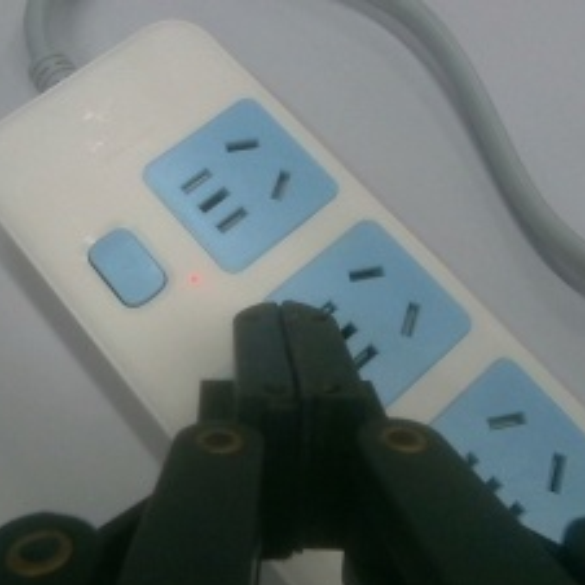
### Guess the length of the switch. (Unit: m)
0.018 metres

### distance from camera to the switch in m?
0.124 metres

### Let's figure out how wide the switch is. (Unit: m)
0.011 metres

